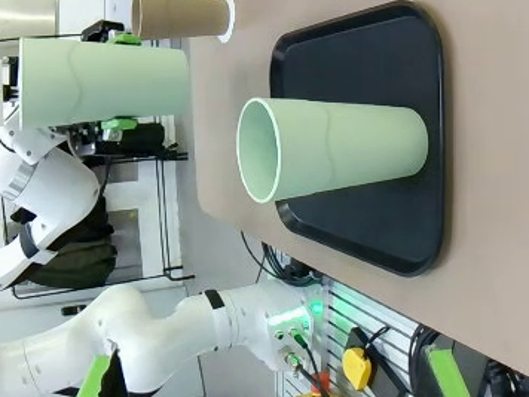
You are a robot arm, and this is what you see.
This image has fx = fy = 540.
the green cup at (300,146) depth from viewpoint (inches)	16
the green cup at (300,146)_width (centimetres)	7
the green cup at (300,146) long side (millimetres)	173
